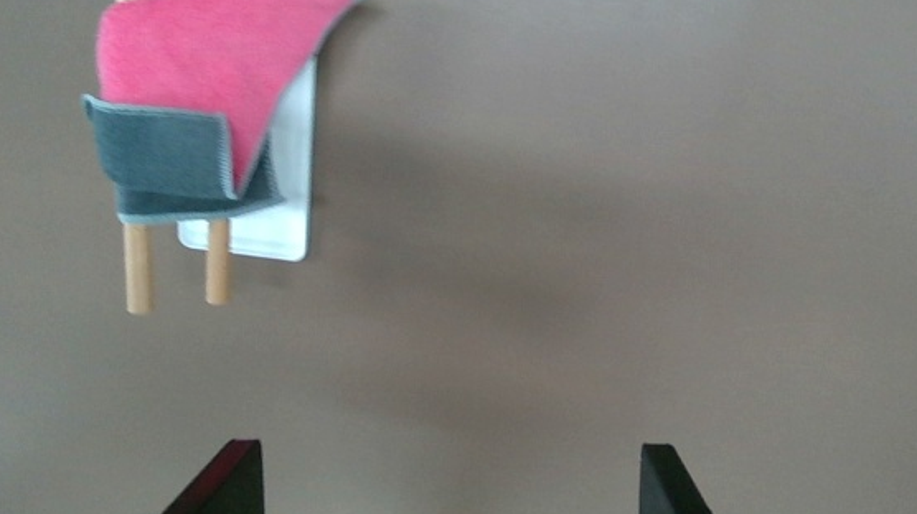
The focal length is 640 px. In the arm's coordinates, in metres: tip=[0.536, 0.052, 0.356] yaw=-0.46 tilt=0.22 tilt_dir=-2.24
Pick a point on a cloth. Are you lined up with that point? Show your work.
Cloth: pixel (211, 40)
Going straight down, the gripper lands at: (502, 155)
Offset right in the image ≈ -0.169 m
Offset up in the image ≈ 0.097 m
Image right, in the arm's axes = (cos(yaw), sin(yaw)) = (cos(-0.46), sin(-0.46)) = (0.896, -0.444)
Image up, in the arm's axes = (-sin(yaw), cos(yaw)) = (0.444, 0.896)
Move = offset right · image right + offset up · image up = -0.169 · (0.896, -0.444) + 0.097 · (0.444, 0.896) = (-0.108, 0.162) m
New position = tip + move = (0.536, 0.052) + (-0.108, 0.162) = (0.428, 0.214) m
Distance to move = √((-0.108)² + 0.162²) = 0.195 m
Lined up (within 0.02 m)? 0.195 ≥ 0.02, so no
